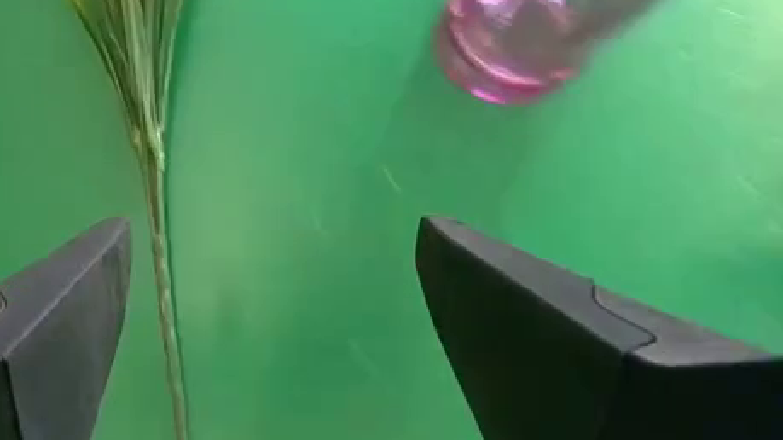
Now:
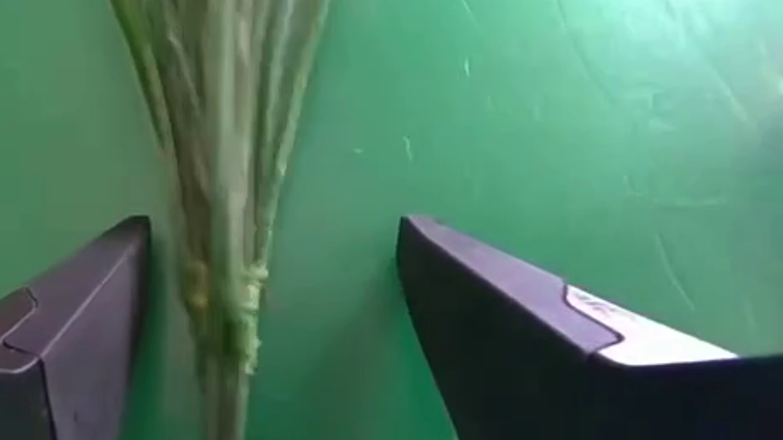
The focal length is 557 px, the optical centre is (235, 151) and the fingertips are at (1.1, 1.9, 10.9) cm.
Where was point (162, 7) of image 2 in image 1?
[108, 30]
